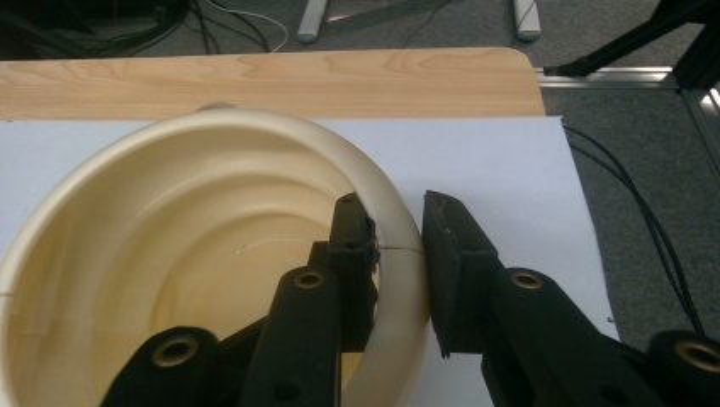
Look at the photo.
(1) Depth estimate for the surface at (447,19), please. A rough figure will do. Spell it out.
Solution: one thousand two hundred ninety-one millimetres
(2) Depth estimate for the surface at (423,90), please. A rough figure will do. Spell it out.
Solution: two hundred eighty-three millimetres
(3) Depth estimate for the surface at (569,379), please. A rough figure will do. Spell it out.
Solution: forty-seven millimetres
(4) Depth estimate for the surface at (90,216), please. A rough figure will do. Spell it out.
Solution: ninety-seven millimetres
(5) Depth estimate for the surface at (474,385), please. A rough figure will do. Spell it out.
Solution: one hundred sixty millimetres
(6) Depth estimate for the surface at (433,90), please. A rough figure will do. Spell it out.
Solution: two hundred eighty-two millimetres
